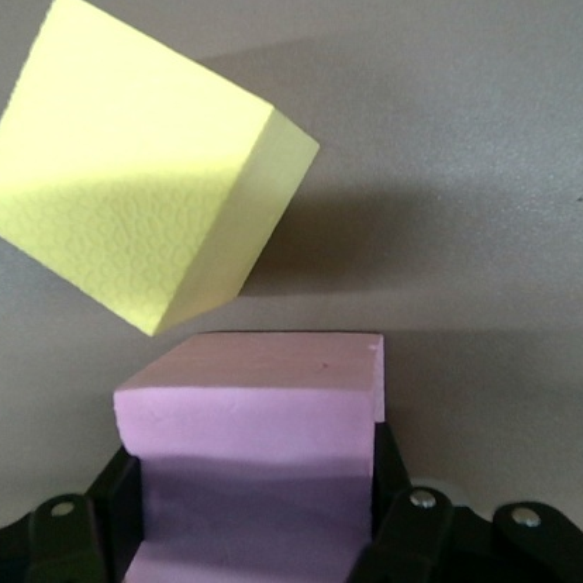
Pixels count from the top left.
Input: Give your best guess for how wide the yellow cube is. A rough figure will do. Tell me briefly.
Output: 8cm or so.
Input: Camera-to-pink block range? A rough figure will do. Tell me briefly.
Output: It's roughly 13cm from the lens.
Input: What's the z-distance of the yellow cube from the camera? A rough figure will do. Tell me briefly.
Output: Close to 13cm.
